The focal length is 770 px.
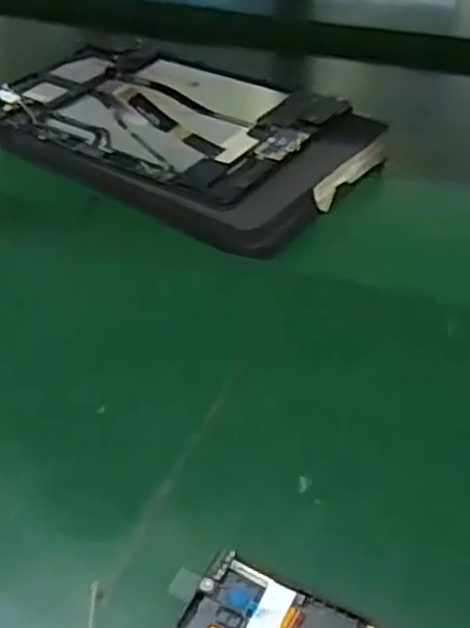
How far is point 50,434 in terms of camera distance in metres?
0.361

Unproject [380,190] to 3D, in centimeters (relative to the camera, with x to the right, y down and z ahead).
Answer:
(9.9, -8.4, 52.9)

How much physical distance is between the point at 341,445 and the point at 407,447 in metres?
0.029

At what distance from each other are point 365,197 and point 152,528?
289mm

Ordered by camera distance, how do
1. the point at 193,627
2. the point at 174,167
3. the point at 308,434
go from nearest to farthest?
1. the point at 193,627
2. the point at 308,434
3. the point at 174,167

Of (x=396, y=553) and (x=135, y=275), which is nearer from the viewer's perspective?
(x=396, y=553)

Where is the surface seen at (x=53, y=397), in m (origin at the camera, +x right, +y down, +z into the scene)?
(-0.091, 0.042, 0.381)

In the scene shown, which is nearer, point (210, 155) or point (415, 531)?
point (415, 531)

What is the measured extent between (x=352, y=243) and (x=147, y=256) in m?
0.128

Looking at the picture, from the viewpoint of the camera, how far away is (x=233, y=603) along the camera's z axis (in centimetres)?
26.2

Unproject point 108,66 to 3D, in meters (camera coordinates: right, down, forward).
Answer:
(-0.098, -0.190, 0.598)

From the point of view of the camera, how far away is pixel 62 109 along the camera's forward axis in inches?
22.08

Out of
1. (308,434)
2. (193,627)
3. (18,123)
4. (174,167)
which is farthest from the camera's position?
(18,123)

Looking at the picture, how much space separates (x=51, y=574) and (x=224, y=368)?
12.9cm

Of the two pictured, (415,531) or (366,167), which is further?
(366,167)

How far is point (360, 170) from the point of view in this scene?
51.4cm

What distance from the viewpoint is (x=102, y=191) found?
48.7cm

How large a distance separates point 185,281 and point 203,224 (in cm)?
4.4

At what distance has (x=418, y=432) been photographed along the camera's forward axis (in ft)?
1.134

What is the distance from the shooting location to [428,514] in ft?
1.035

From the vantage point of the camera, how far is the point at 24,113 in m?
0.559

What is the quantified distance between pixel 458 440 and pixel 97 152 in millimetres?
302

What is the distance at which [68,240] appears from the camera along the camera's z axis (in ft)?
1.535
